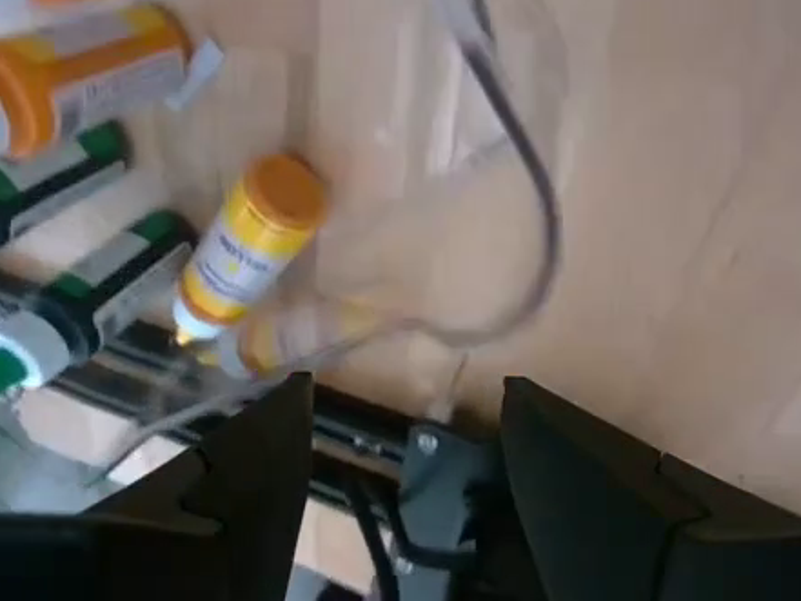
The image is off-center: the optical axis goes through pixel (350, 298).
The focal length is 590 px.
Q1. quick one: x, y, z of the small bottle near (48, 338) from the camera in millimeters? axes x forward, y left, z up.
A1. 224, 116, -15

